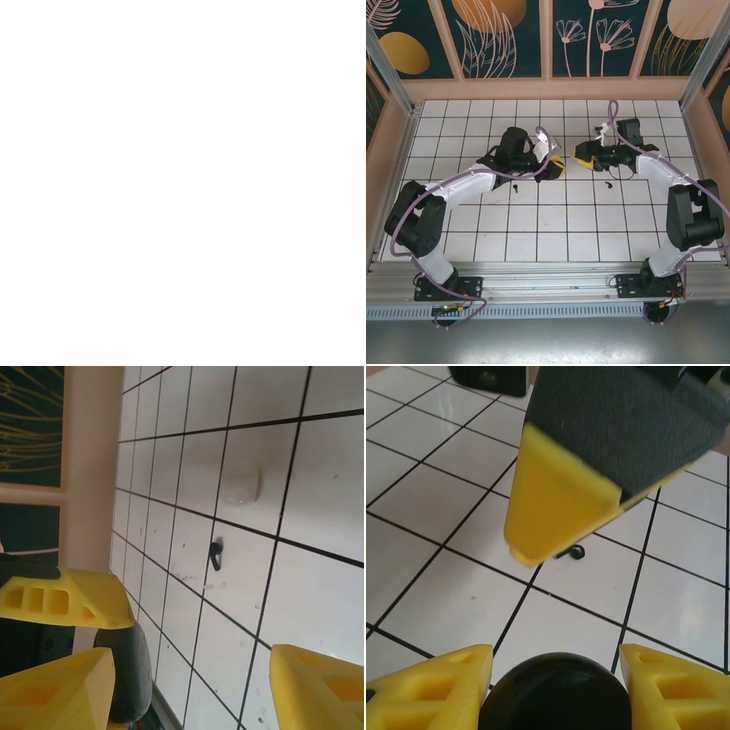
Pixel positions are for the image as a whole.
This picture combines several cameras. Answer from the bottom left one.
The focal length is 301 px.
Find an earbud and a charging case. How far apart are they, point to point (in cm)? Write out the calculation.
Earbud: pixel (215, 550), depth ≈ 33.8 cm
Charging case: pixel (239, 488), depth ≈ 30.9 cm
Offset across the image ≈ 6.8 cm
Depth offset = 33.8 - 30.9 = 2.9 cm
Distance = √(offset across the image² + depth offset²) = √(6.8² + 2.9²) = 7.4 cm
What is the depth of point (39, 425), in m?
0.656
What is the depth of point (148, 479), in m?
0.520
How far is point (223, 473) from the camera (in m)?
0.334
